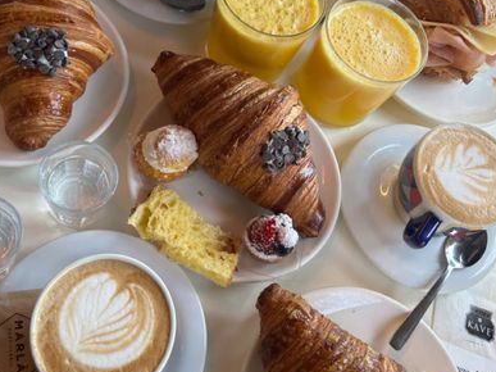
The width of the breakfast plate with croissant at <231, 172> is 17.4 cm.
Going straight from the cappuccino cup at <101, 336> to the round white plate at <173, 371> covers 5.5 cm.
